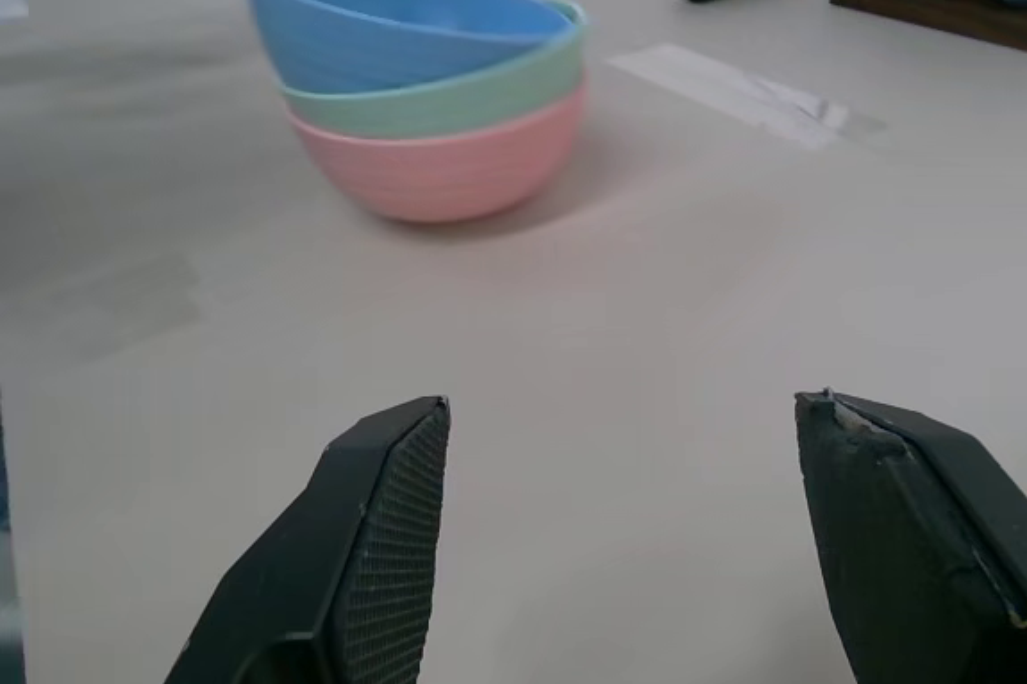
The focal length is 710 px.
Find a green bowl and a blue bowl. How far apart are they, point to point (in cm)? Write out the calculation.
Green bowl: at (470, 102), depth: about 25.8 cm
Blue bowl: at (347, 22), depth: about 24.8 cm
Offset in the image plane: about 4.9 cm
Depth offset = 25.8 - 24.8 = 1.0 cm
Total distance = sqrt(offset in the image plane^2 + depth offset^2) = sqrt(4.9^2 + 1.0^2) = 5.0 cm
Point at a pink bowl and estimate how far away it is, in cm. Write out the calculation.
Location: (458, 177)
Opposite edges: (324, 173), (571, 147)
Apparent span = sqrt((571 - 324)^2 + (173 - 147)^2) = 248 px
Real span: about 10.4 cm
Distance = focal length * real span / apparent span = 710 * 10.4 / 248 = 29.8 cm
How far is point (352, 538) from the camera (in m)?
0.064
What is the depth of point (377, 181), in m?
0.282
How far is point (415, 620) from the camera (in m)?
0.079
